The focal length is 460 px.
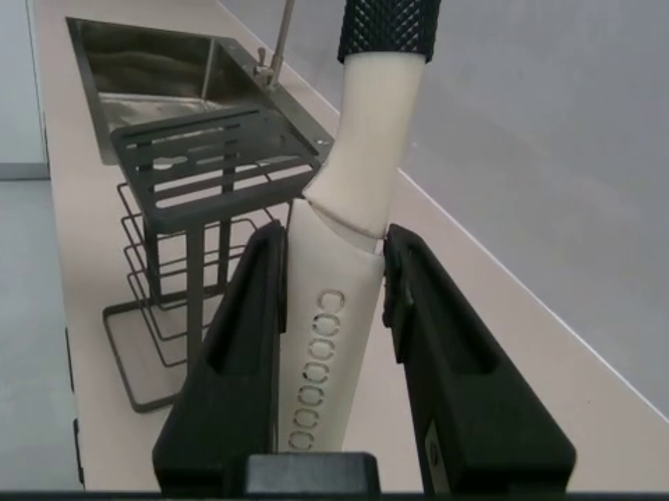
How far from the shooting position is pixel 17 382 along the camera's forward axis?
107.2cm

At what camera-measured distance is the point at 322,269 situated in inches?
4.12

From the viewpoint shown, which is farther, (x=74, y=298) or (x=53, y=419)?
(x=53, y=419)

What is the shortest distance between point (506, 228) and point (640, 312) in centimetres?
20.1

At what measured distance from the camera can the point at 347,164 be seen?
0.330ft

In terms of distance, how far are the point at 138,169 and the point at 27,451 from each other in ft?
3.35

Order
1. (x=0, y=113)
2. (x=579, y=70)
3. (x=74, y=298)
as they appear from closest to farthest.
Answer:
(x=74, y=298) → (x=579, y=70) → (x=0, y=113)

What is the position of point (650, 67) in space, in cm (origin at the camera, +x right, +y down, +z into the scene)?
(34.2, -20.0, 51.2)

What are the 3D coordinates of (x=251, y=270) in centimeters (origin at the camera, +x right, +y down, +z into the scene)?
(-1.8, 0.4, 9.8)

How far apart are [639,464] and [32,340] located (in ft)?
4.31

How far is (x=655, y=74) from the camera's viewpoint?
1.672 ft

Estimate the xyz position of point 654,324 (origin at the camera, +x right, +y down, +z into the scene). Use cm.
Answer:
(36.7, 8.6, 54.3)

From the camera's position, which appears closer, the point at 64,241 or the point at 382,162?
the point at 382,162

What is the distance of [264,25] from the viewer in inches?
44.83

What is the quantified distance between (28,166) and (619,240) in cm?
175.0

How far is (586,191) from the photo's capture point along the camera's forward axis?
0.59 metres

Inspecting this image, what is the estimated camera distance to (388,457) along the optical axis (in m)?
0.37

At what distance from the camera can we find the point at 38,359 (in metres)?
1.13

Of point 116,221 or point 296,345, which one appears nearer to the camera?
point 296,345

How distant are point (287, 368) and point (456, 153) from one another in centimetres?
69.8

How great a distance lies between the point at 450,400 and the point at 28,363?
4.411 ft

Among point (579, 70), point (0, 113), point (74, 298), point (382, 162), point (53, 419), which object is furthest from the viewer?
point (0, 113)

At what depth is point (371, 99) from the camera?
9.7cm
